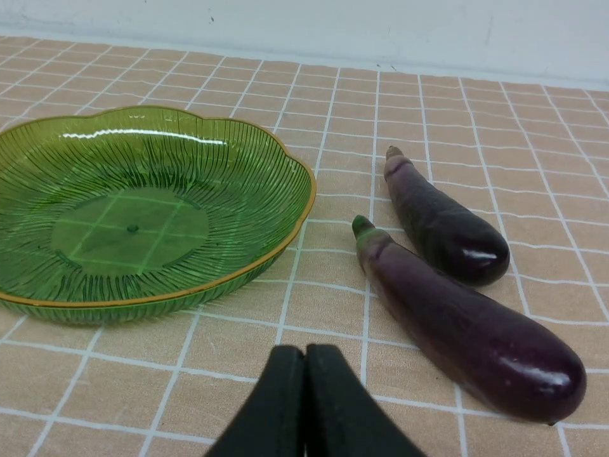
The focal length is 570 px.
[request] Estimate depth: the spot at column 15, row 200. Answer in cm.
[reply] 41.4 cm
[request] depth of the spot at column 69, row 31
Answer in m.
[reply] 0.777 m
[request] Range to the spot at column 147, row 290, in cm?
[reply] 35.2 cm
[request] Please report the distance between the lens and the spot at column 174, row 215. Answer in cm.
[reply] 42.2 cm
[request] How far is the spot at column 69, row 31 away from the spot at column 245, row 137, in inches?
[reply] 18.2 in
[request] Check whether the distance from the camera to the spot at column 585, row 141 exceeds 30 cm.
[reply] Yes
